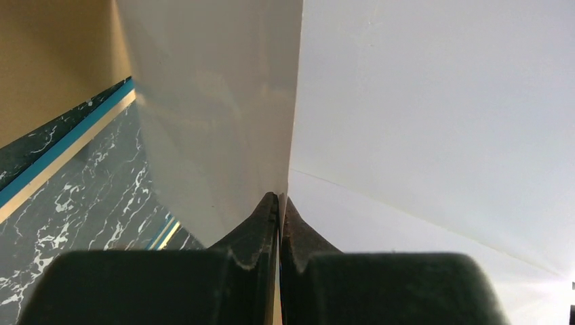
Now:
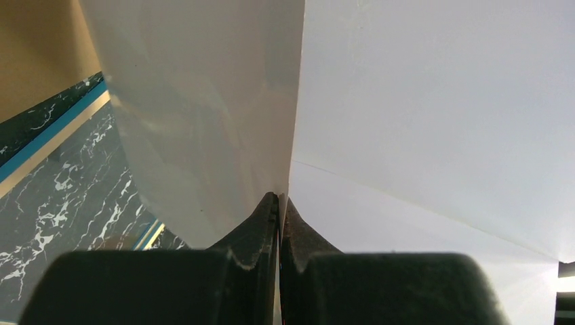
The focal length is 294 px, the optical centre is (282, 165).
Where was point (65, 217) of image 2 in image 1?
[65, 238]
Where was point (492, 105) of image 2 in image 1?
[507, 127]
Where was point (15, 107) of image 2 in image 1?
[15, 132]
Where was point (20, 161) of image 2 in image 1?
[19, 186]
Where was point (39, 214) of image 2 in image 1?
[39, 237]
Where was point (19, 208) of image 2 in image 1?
[17, 233]
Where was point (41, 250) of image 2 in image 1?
[40, 272]
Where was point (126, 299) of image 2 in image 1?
on the gripper
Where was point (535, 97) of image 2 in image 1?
[554, 120]
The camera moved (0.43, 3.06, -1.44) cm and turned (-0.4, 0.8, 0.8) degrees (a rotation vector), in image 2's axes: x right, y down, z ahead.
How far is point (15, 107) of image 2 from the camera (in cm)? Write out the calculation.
In image 1: (15, 132)
Lens distortion: small
Corrected for the turn = (15, 132) rotated by (0.4, -0.8, -0.8) degrees = (7, 133)
Parallax in y = 133 - 107 = 26 px
Pixels from centre = 133 - 165 = -32 px
Depth = (focal length * move down - pixels from centre * move ahead) / parallax = (294 * 3.06 - (-32) * (-1.44)) / 26 = (899.64 - 46.08) / 26 = 853.56 / 26 = 32.8 cm
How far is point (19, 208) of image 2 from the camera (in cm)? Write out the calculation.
In image 1: (17, 233)
Lens distortion: small
Corrected for the turn = (17, 233) rotated by (0.4, -0.8, -0.8) degrees = (11, 235)
Parallax in y = 235 - 208 = 27 px
Pixels from centre = 235 - 165 = 70 px
Depth = (focal length * move down - pixels from centre * move ahead) / parallax = (294 * 3.06 - 70 * (-1.44)) / 27 = (899.64 - (-100.8)) / 27 = 1000.44 / 27 = 37.1 cm
